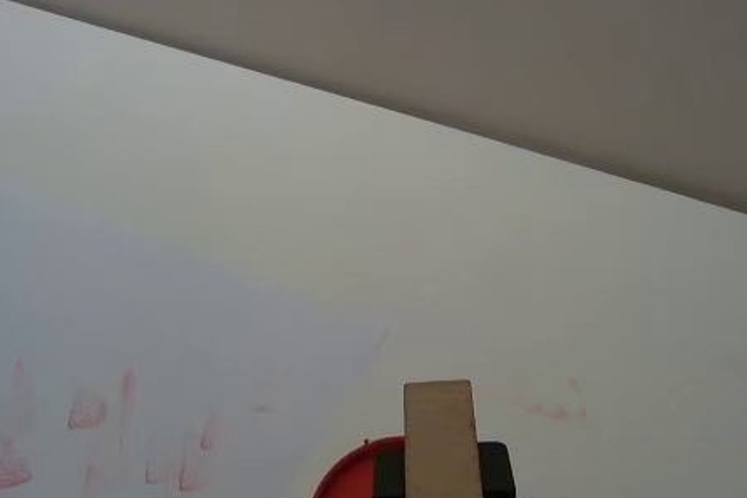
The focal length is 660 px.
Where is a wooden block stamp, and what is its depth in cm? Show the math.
Location: (443, 480)
Edges: (403, 490), (482, 487)
Span in the image = √((482 - 403)² + (490 - 487)²) = 79 px
Real span ≈ 1.8 cm
Distance = focal length × real span / span in the image = 660 × 1.8 / 79 = 15.0 cm
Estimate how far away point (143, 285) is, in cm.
28.1
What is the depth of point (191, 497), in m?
0.216
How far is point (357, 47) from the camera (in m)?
0.402
